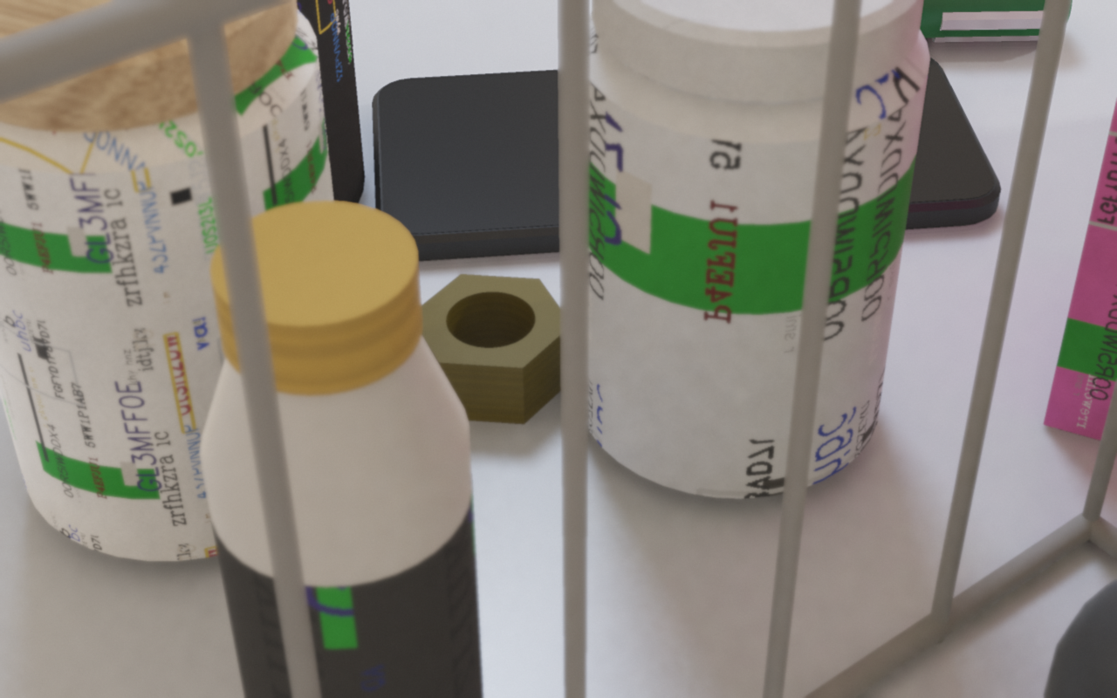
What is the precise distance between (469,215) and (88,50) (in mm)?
287

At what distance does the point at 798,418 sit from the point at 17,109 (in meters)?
0.139

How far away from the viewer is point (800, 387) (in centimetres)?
27.3

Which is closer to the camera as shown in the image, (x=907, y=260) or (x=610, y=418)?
(x=610, y=418)

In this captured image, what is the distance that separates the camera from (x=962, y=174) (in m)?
0.462

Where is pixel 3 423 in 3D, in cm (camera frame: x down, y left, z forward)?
(1.7, 12.5, 40.4)

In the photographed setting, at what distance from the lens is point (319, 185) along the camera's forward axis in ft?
1.110

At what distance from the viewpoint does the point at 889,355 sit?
420 mm

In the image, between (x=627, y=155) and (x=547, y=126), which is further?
(x=547, y=126)

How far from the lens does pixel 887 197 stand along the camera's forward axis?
33.9 centimetres

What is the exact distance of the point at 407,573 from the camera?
0.277 meters

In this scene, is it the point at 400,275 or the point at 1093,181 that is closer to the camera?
the point at 400,275

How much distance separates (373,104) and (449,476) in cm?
23.7

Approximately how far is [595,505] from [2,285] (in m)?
0.131

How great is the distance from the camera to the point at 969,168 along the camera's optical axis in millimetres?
464

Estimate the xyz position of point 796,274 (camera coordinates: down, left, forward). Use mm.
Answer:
(-14, -45, 338)

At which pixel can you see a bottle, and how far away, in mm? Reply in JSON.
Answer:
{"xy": [348, 467], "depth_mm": 263}

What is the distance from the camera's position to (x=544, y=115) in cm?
48.5
